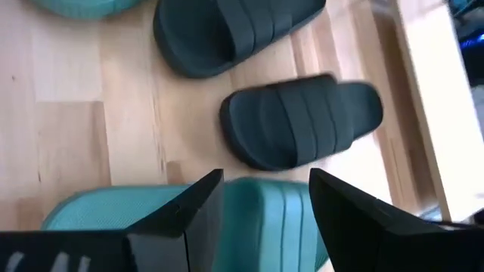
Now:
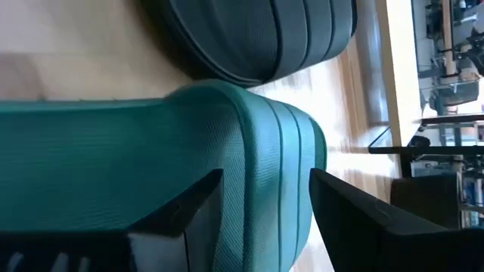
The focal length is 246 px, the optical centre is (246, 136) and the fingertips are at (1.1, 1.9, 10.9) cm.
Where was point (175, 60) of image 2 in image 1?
[240, 158]
